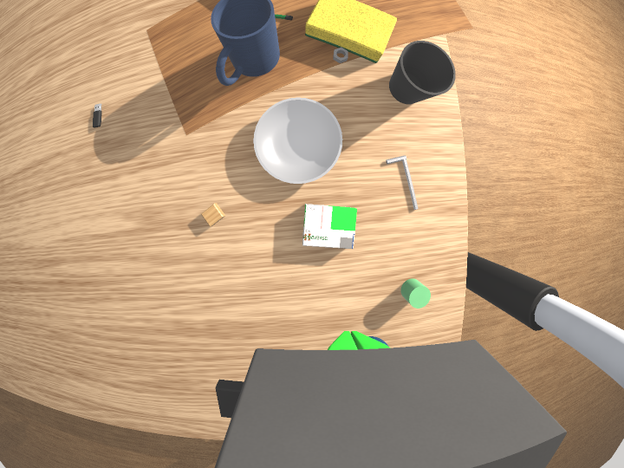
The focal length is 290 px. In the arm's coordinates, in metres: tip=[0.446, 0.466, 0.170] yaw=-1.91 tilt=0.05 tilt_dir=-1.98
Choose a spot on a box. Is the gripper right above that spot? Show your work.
Box: pixel (329, 226)
Going straight down, the gripper lands at: (317, 243)
Gap right in the picture ≈ 0.014 m
Gap up in the picture ≈ 0.026 m
Picture right, in the arm's axes = (cos(yaw), sin(yaw)) = (cos(-1.91), sin(-1.91)) = (-0.333, -0.943)
Picture up, in the arm's axes = (-sin(yaw), cos(yaw)) = (0.943, -0.333)
Move = gap right × picture right + gap up × picture up = 0.014 × (-0.333, -0.943) + 0.026 × (0.943, -0.333) = (0.020, -0.022) m
New position = tip + move = (0.446, 0.466) + (0.020, -0.022) = (0.466, 0.444) m
Length of the move = √(0.020² + (-0.022)²) = 0.030 m
Lined up (within 0.02 m)? 0.030 ≥ 0.02, so no
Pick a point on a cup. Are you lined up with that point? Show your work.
Cup: pixel (422, 72)
Going straight down, the gripper lands at: (317, 243)
Gap right in the picture ≈ 0.143 m
Gap up in the picture ≈ 0.244 m
Picture right, in the arm's axes = (cos(yaw), sin(yaw)) = (cos(-1.91), sin(-1.91)) = (-0.333, -0.943)
Picture up, in the arm's axes = (-sin(yaw), cos(yaw)) = (0.943, -0.333)
Move = gap right × picture right + gap up × picture up = 0.143 × (-0.333, -0.943) + 0.244 × (0.943, -0.333) = (0.182, -0.216) m
New position = tip + move = (0.446, 0.466) + (0.182, -0.216) = (0.628, 0.250) m
Length of the move = √(0.182² + (-0.216)²) = 0.282 m
Lined up (within 0.02 m)? 0.282 ≥ 0.02, so no
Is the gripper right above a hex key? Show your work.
Hex key: pixel (407, 175)
Going straight down, the gripper lands at: (317, 243)
Gap right in the picture ≈ 0.123 m
Gap up in the picture ≈ 0.095 m
Picture right, in the arm's axes = (cos(yaw), sin(yaw)) = (cos(-1.91), sin(-1.91)) = (-0.333, -0.943)
Picture up, in the arm's axes = (-sin(yaw), cos(yaw)) = (0.943, -0.333)
Move = gap right × picture right + gap up × picture up = 0.123 × (-0.333, -0.943) + 0.095 × (0.943, -0.333) = (0.049, -0.148) m
New position = tip + move = (0.446, 0.466) + (0.049, -0.148) = (0.495, 0.318) m
Length of the move = √(0.049² + (-0.148)²) = 0.156 m
Lined up (within 0.02 m)? 0.156 ≥ 0.02, so no
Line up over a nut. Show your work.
Nut: pixel (341, 51)
Going straight down, the gripper lands at: (317, 243)
Gap right in the picture ≈ 0.032 m
Gap up in the picture ≈ 0.271 m
Picture right, in the arm's axes = (cos(yaw), sin(yaw)) = (cos(-1.91), sin(-1.91)) = (-0.333, -0.943)
Picture up, in the arm's axes = (-sin(yaw), cos(yaw)) = (0.943, -0.333)
Move = gap right × picture right + gap up × picture up = 0.032 × (-0.333, -0.943) + 0.271 × (0.943, -0.333) = (0.245, -0.120) m
New position = tip + move = (0.446, 0.466) + (0.245, -0.120) = (0.691, 0.346) m
Length of the move = √(0.245² + (-0.120)²) = 0.273 m
Lined up already (within 0.02 m)? 0.273 ≥ 0.02, so no
